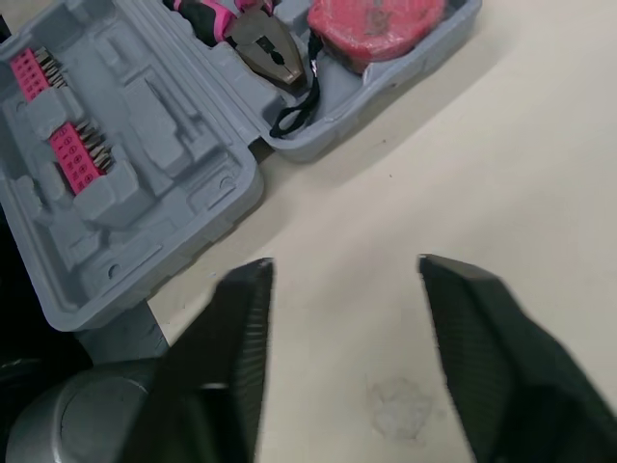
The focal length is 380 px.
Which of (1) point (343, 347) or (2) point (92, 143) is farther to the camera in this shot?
(2) point (92, 143)

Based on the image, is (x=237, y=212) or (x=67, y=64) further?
(x=67, y=64)

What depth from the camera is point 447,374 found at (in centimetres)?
8.9

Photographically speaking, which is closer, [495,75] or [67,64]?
[495,75]

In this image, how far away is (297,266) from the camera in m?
0.18

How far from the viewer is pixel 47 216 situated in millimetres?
201

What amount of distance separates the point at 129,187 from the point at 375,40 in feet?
0.45

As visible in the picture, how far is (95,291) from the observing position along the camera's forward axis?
19.4 cm

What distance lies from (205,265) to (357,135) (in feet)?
0.33

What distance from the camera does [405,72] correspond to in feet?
0.56

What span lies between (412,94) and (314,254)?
0.314ft

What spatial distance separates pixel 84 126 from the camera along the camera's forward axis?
0.701ft

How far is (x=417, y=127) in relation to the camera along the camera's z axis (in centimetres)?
18.9

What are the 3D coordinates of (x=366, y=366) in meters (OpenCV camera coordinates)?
(0.024, 0.058, 0.160)

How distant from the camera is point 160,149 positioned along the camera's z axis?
7.43 inches

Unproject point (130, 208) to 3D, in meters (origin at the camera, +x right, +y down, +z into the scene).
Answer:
(-0.091, -0.011, 0.191)

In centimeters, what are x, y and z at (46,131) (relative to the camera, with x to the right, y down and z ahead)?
(-15.0, -5.6, 21.4)

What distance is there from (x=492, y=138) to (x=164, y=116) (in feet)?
0.54

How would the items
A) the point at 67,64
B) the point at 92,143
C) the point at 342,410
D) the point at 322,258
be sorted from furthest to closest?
the point at 67,64 → the point at 92,143 → the point at 322,258 → the point at 342,410

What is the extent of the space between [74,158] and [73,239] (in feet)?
0.14

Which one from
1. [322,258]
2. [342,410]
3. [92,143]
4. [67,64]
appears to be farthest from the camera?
[67,64]

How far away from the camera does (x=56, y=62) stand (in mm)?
244
